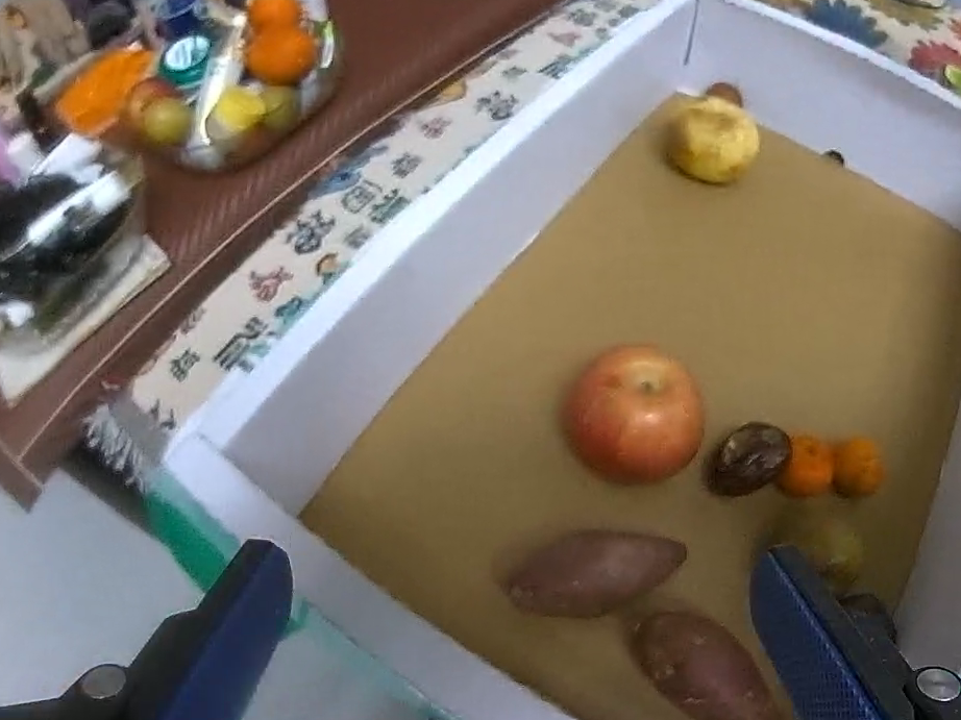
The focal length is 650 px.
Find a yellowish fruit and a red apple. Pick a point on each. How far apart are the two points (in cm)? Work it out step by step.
Yellowish fruit: pixel (712, 143), depth ≈ 40.1 cm
Red apple: pixel (631, 411), depth ≈ 28.8 cm
Difference across the image ≈ 19.0 cm
Depth difference = 40.1 − 28.8 = 11.3 cm
Distance = √(difference across the image² + depth difference²) = √(19.0² + 11.3²) = 22.1 cm
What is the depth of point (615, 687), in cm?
27.3
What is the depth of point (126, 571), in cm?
108.7
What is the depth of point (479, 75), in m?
0.517
